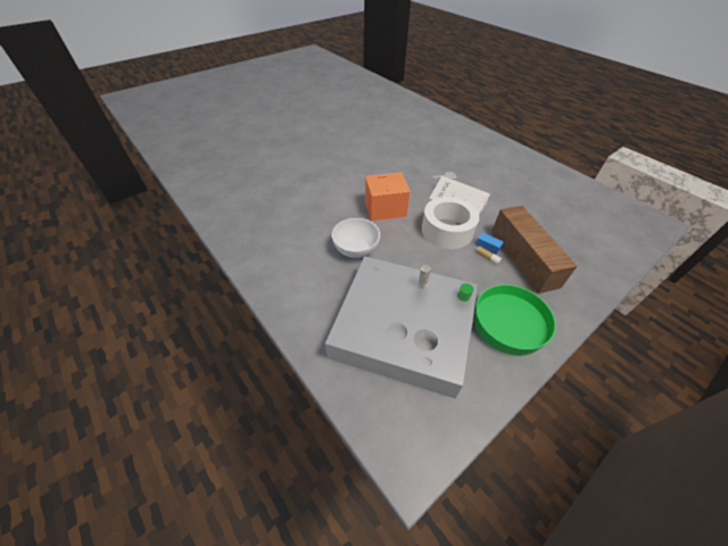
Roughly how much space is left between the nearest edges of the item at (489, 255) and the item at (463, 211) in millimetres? 23
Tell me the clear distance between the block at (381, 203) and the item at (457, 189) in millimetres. 71
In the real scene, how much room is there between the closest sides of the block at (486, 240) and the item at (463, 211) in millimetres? 13
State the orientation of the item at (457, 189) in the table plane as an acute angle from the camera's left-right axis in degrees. 35
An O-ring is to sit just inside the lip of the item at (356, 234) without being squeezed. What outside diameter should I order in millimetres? 90
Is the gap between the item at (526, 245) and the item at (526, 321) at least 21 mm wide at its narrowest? yes
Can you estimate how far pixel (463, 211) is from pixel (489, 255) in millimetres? 115
